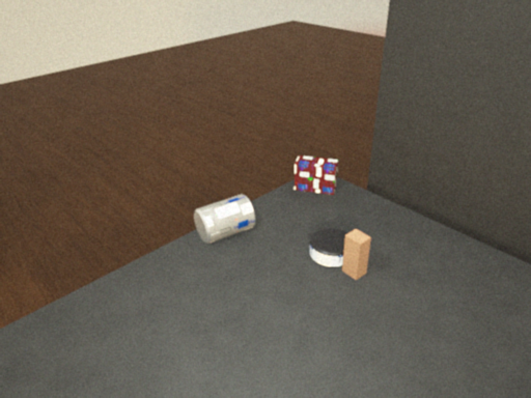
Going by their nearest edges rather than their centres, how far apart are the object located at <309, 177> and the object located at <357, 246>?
about 248mm
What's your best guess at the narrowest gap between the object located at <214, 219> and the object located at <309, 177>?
about 167mm
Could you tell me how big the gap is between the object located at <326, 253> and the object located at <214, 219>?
about 124mm
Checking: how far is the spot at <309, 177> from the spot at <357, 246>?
about 312mm
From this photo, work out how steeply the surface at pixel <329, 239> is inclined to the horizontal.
about 0 deg
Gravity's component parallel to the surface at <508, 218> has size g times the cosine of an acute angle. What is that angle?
about 0 deg
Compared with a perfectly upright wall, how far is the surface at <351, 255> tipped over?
about 0 deg
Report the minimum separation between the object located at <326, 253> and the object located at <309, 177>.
about 177mm
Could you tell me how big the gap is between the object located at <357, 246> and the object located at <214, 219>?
about 204mm
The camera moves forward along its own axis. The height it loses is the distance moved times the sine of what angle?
about 33 deg
